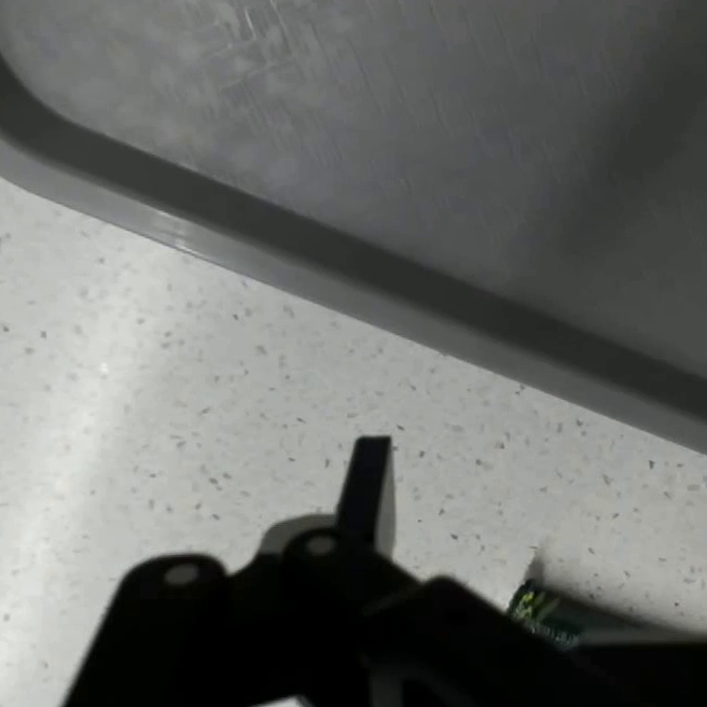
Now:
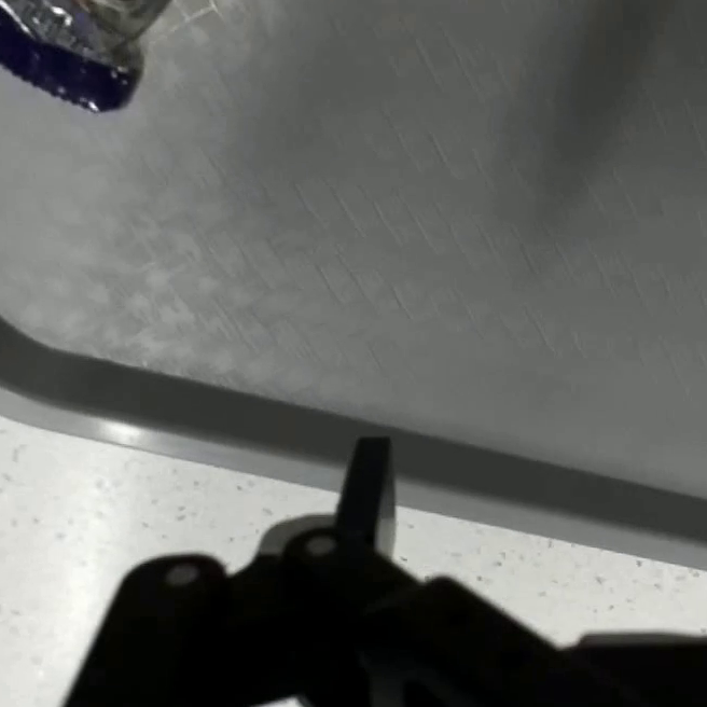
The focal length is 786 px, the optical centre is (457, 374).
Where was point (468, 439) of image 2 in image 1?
[489, 285]
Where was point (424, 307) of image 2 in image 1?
[463, 124]
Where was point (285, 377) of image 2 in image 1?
[305, 186]
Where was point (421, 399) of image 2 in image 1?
[446, 231]
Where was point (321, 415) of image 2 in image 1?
[338, 235]
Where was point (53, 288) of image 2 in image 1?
[76, 47]
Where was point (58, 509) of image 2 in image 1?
[34, 317]
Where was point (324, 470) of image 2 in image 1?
[336, 284]
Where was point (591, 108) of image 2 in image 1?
out of view
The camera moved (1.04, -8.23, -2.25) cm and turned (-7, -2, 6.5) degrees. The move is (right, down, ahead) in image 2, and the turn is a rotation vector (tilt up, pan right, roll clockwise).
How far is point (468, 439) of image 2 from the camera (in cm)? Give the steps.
In image 1: (489, 285)
Lens distortion: small
Corrected for the turn = (489, 285) rotated by (7, 2, -6.5) degrees = (501, 181)
Shift in y = 181 − 439 = -258 px
Pixels from centre = 181 − 374 = -193 px
Depth = (focal length × move down − pixels from centre × move ahead) / shift = (786 × (-8.23) − (-193) × (-2.25)) / (-258) = (-6468.78 − 434.25) / (-258) = -6903.03 / (-258) = 26.8 cm
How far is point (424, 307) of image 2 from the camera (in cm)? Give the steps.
In image 1: (463, 124)
Lens distortion: small
Corrected for the turn = (463, 124) rotated by (7, 2, -6.5) degrees = (456, 13)
Shift in y = 13 − 307 = -294 px
Pixels from centre = 13 − 374 = -361 px
Depth = (focal length × move down − pixels from centre × move ahead) / shift = (786 × (-8.23) − (-361) × (-2.25)) / (-294) = (-6468.78 − 812.25) / (-294) = -7281.03 / (-294) = 24.8 cm
